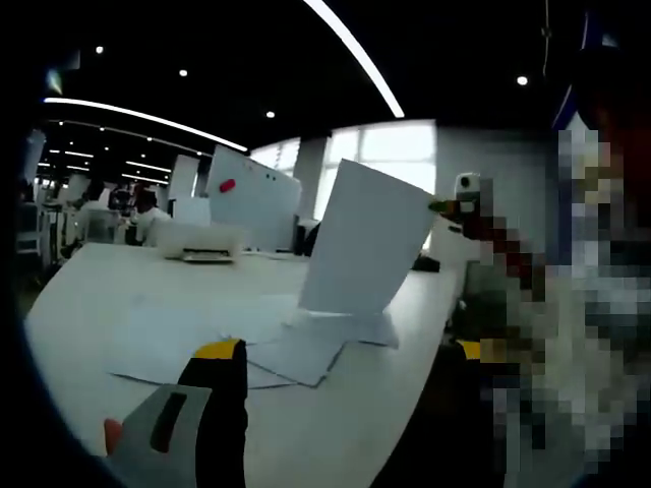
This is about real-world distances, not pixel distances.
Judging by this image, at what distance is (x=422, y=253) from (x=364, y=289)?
2.172 meters

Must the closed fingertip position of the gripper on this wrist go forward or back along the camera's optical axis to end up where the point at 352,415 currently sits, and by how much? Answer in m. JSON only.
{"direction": "forward", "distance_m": 0.032}

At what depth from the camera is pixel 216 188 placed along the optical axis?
107.0 centimetres

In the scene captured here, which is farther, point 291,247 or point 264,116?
point 264,116

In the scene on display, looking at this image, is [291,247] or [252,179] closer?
[252,179]

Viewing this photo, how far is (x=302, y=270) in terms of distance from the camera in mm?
925

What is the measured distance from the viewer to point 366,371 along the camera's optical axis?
24.1cm

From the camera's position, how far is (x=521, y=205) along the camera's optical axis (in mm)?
1784

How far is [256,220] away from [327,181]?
2087mm

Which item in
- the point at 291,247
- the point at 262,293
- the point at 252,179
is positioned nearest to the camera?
the point at 262,293

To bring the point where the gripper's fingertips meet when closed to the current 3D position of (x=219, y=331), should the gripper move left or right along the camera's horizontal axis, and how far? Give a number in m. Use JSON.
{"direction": "left", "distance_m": 0.184}

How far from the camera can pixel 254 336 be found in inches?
11.16

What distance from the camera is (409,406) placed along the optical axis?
17.1 centimetres

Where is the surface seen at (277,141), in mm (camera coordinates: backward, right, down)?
(-3999, -1408, -2187)

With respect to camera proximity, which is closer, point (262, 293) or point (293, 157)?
point (262, 293)

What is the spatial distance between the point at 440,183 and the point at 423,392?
2.622 metres

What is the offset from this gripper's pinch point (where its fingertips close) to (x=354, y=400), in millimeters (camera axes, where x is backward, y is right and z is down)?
(-57, 14, 111)

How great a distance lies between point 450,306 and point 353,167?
1.780 ft

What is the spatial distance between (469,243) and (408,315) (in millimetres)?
2054

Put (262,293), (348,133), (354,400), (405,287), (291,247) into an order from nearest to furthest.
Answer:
(354,400)
(262,293)
(405,287)
(291,247)
(348,133)

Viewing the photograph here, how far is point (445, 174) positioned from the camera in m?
2.365

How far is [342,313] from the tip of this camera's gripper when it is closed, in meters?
0.335

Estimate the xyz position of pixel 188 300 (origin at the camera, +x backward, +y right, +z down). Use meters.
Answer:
(-0.336, -0.311, 0.111)

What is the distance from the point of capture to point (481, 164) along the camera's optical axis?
2109 millimetres

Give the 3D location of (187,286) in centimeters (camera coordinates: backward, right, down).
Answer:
(-41.2, -38.0, 10.0)

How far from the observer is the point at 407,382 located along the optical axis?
0.713 feet

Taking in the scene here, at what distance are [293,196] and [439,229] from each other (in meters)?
1.668
